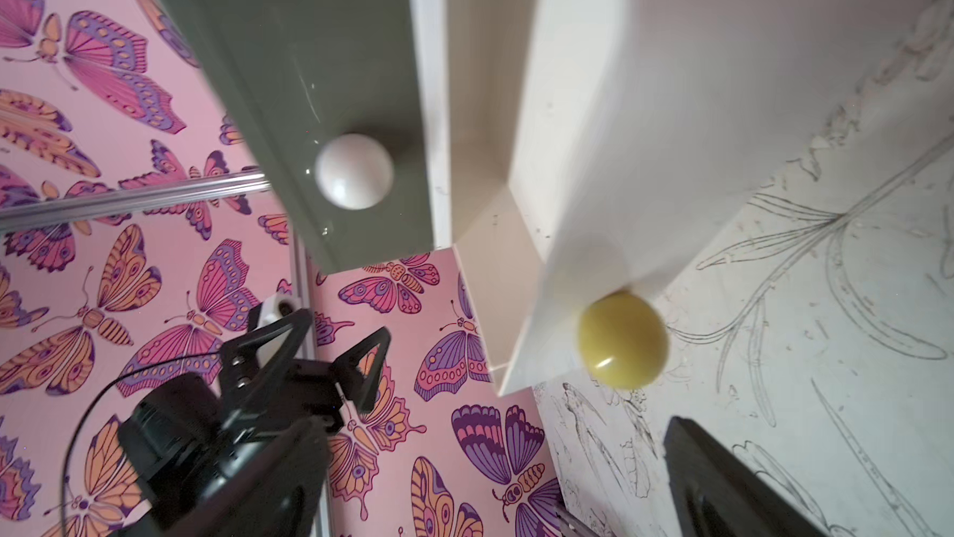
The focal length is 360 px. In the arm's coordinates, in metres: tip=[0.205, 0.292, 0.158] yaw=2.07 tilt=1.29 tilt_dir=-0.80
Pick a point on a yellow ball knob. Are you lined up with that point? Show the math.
Yellow ball knob: at (622, 338)
Going straight down, the gripper lands at: (907, 307)
Error right in the picture ≈ -0.011 m
Error up in the picture ≈ 0.011 m (measured parallel to the ground, though from here the point appears below the landing spot)
Picture right, in the arm's axes = (cos(yaw), sin(yaw)) = (cos(2.07), sin(2.07)) = (-0.479, 0.878)
Picture up, in the arm's axes = (-sin(yaw), cos(yaw)) = (-0.878, -0.479)
Move = error right × picture right + error up × picture up = -0.011 × (-0.479, 0.878) + 0.011 × (-0.878, -0.479) = (-0.004, -0.015) m
Goal = tip + move = (0.205, 0.292) + (-0.004, -0.015) = (0.201, 0.277) m
Distance to move = √((-0.004)² + (-0.015)²) = 0.016 m
Lined up (within 0.02 m)? 0.016 < 0.02, so yes
